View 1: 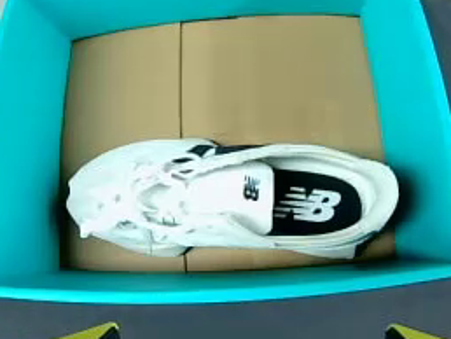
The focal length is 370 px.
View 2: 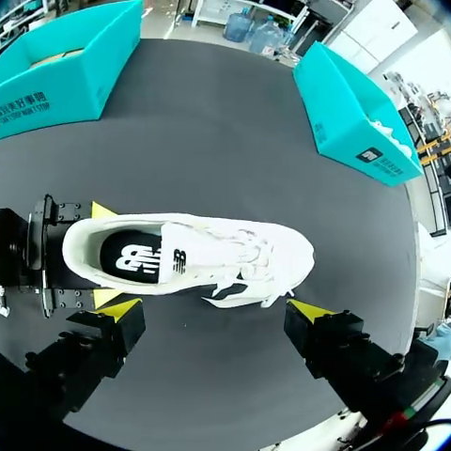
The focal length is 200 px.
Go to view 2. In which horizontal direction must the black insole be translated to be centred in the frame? right
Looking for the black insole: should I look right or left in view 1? right
